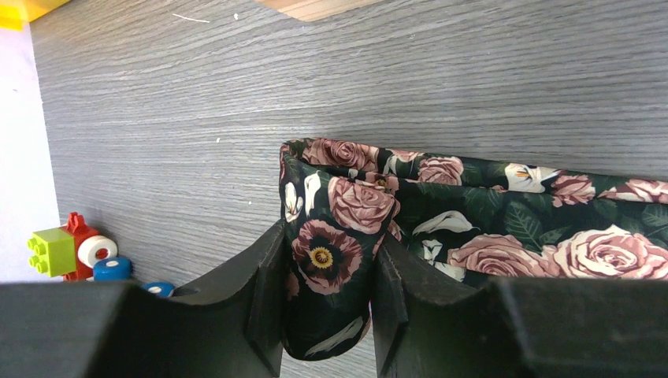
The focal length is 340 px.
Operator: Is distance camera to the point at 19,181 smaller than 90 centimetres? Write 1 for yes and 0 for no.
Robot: 1
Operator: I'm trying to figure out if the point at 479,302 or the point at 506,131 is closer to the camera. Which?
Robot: The point at 479,302.
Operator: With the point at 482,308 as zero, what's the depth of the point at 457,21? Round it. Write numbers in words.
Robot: Nine centimetres.
